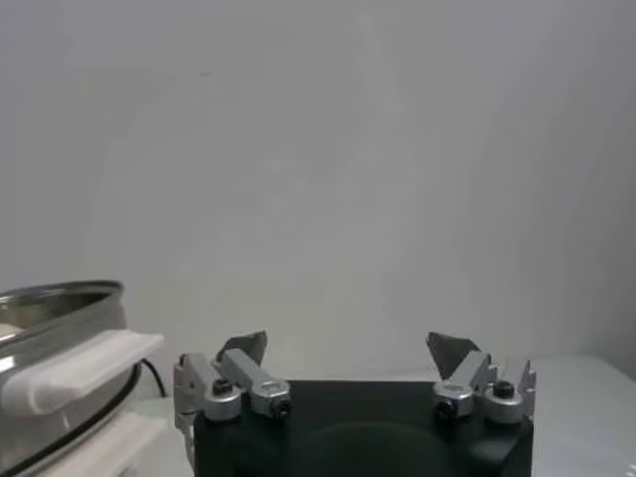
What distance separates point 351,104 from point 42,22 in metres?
0.45

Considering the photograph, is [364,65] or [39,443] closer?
[39,443]

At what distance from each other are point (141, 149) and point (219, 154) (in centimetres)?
11.5

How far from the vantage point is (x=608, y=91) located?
1.722 ft

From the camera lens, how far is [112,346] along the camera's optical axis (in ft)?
0.86

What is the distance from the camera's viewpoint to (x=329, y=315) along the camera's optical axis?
1.980ft

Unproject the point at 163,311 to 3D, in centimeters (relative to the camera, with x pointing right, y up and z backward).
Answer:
(-22.8, -10.8, -63.8)

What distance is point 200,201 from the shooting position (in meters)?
0.61

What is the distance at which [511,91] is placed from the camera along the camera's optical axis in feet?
1.77

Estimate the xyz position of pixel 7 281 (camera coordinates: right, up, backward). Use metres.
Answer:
(-0.481, -0.067, -0.671)

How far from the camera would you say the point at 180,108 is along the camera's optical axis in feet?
1.97

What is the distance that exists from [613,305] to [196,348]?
1.910 ft

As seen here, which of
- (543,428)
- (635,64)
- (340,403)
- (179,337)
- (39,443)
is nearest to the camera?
(340,403)

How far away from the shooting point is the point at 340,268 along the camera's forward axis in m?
0.59

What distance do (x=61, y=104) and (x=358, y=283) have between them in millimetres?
495

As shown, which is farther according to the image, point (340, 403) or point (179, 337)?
point (179, 337)

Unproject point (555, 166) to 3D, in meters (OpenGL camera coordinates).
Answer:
(0.305, 0.092, -0.543)

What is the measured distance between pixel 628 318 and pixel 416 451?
22.71 inches

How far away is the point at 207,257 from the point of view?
0.62 meters

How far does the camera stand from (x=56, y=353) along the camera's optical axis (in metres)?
0.24

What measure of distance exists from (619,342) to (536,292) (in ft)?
0.43

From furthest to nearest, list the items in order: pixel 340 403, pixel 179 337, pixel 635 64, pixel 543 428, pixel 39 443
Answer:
1. pixel 179 337
2. pixel 635 64
3. pixel 543 428
4. pixel 39 443
5. pixel 340 403

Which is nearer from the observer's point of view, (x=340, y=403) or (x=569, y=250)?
(x=340, y=403)
